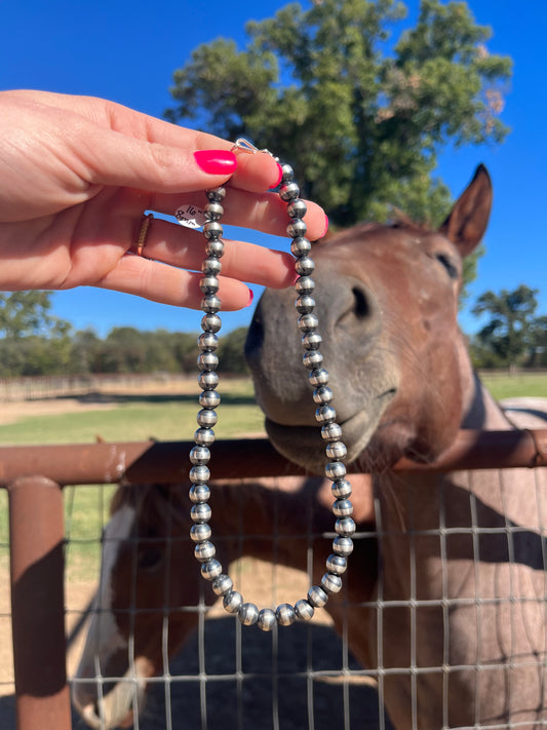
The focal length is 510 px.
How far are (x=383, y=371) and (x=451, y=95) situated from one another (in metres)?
15.7

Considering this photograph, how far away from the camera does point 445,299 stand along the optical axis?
1.65 metres

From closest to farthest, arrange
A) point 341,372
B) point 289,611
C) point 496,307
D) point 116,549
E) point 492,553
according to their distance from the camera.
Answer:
1. point 289,611
2. point 341,372
3. point 492,553
4. point 116,549
5. point 496,307

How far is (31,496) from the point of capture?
1.21 m

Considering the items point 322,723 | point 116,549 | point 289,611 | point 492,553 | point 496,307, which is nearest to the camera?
point 289,611

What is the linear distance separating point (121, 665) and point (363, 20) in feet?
58.7

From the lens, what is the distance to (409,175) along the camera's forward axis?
1540 centimetres

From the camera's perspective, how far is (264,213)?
1.12m

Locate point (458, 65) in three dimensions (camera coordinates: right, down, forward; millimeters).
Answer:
(5355, -8686, 14672)

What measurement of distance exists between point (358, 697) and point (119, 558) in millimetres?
2080

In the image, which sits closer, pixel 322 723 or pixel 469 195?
pixel 469 195

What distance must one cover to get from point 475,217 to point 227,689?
10.2 feet

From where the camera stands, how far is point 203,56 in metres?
15.3

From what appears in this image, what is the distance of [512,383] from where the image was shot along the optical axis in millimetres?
32281

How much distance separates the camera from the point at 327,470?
0.93m

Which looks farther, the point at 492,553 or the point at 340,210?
the point at 340,210

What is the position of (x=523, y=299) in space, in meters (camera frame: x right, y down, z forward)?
(22.66, -5.94, 45.81)

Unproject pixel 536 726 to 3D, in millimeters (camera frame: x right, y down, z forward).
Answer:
(780, 1072, 1502)

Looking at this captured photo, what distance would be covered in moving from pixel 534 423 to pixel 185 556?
6.83 ft

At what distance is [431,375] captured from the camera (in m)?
1.50

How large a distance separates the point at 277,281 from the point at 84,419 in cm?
1866

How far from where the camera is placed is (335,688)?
322 cm

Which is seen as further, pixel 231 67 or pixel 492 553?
pixel 231 67
